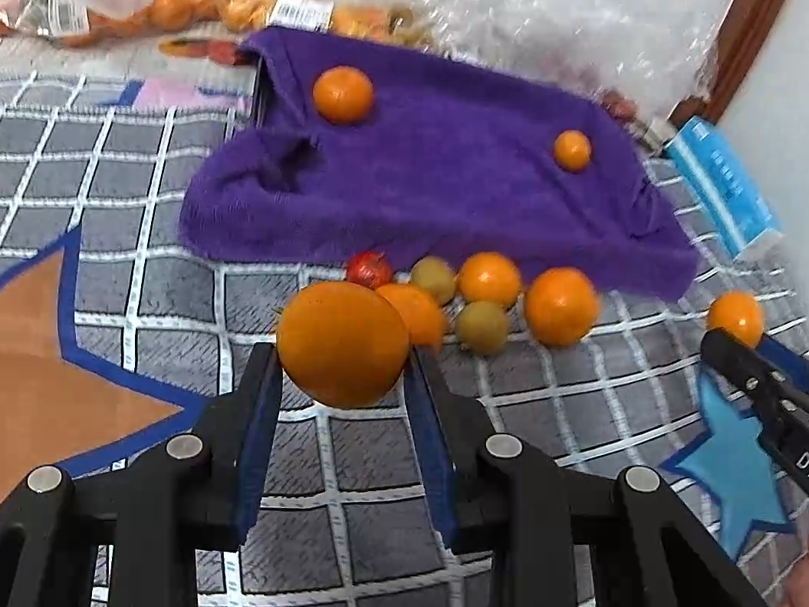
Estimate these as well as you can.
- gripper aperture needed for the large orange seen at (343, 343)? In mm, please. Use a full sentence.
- A grasp on the large orange seen at (343, 343) requires a jaw opening of about 31 millimeters.
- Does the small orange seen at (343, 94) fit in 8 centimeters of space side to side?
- yes
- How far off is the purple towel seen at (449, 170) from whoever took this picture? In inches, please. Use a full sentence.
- From the lens, the purple towel seen at (449, 170) is about 12.6 inches away.
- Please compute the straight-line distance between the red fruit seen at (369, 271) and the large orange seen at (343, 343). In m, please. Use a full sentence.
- The red fruit seen at (369, 271) and the large orange seen at (343, 343) sit about 0.122 meters from each other.
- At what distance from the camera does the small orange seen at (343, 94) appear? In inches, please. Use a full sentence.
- The distance between the lens and the small orange seen at (343, 94) is 12.1 inches.
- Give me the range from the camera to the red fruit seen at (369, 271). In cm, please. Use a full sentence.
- In this image, the depth of the red fruit seen at (369, 271) is roughly 22.5 centimeters.
